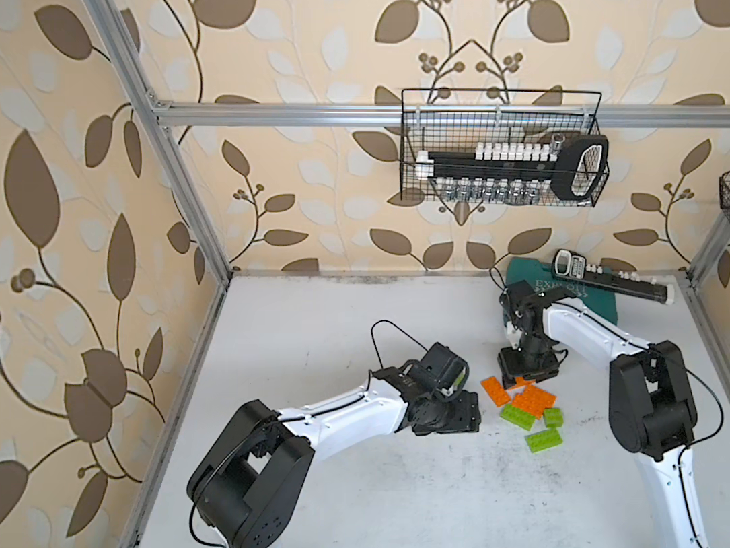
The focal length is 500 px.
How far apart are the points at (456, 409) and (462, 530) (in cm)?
21.7
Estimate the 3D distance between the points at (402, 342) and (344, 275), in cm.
46.2
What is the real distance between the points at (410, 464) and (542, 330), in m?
0.36
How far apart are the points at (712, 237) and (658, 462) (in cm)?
75.3
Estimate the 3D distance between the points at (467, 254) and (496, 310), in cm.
16.9
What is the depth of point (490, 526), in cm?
85.4
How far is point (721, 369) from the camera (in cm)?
107.6
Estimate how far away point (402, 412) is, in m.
0.64
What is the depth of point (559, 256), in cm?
117.4
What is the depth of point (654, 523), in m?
0.67
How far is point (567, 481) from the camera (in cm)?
90.4
